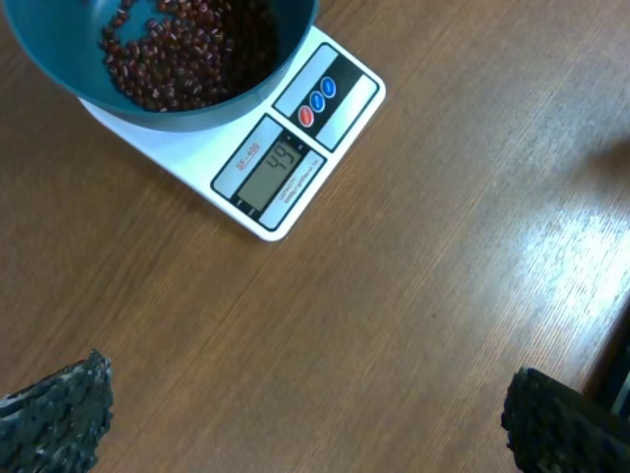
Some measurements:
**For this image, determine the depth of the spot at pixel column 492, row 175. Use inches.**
Approximately 13.4 in.

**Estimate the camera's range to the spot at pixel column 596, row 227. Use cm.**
That's 34.1 cm.

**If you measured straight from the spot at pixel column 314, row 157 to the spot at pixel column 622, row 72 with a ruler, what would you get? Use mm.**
I get 289 mm.

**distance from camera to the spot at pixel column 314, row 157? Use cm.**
About 31.1 cm.

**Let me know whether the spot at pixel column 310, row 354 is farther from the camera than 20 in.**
No

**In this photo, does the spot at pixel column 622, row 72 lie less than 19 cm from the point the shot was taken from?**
No

